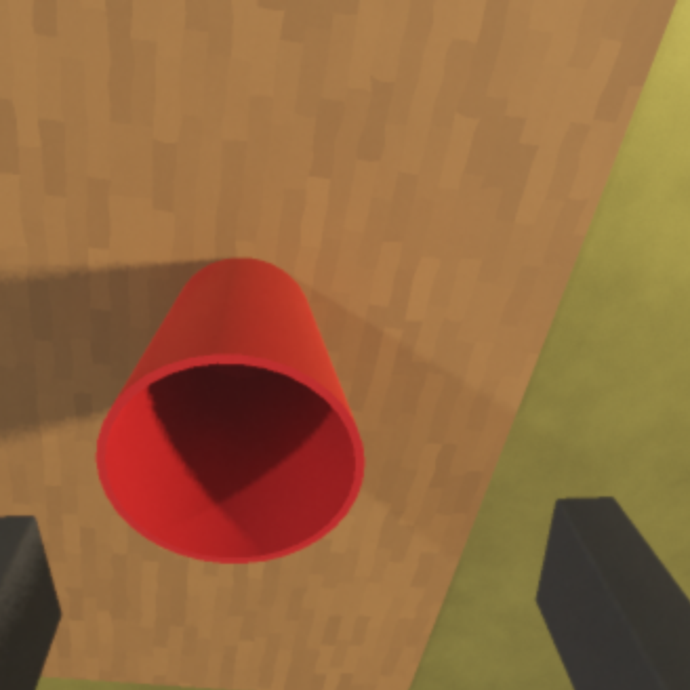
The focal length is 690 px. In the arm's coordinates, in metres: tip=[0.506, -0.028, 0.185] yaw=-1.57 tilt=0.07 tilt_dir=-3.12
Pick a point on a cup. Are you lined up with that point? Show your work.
Cup: at (232, 425)
Spot straight below the gripper: (281, 158)
Offset right in the picture ≈ -0.025 m
Offset up in the picture ≈ -0.102 m
Picture right, in the arm's axes = (cos(yaw), sin(yaw)) = (cos(-1.57), sin(-1.57)) = (0.001, -1.000)
Picture up, in the arm's axes = (-sin(yaw), cos(yaw)) = (1.000, 0.001)
Move = offset right * picture right + offset up * picture up = -0.025 * (0.001, -1.000) + (-0.102) * (1.000, 0.001) = (-0.102, 0.025) m
Target = tip + move = (0.506, -0.028) + (-0.102, 0.025) = (0.404, -0.003) m
Length of the move = sqrt((-0.102)^2 + 0.025^2) = 0.105 m
Lined up (within 0.02 m)? 0.105 >= 0.02, so no
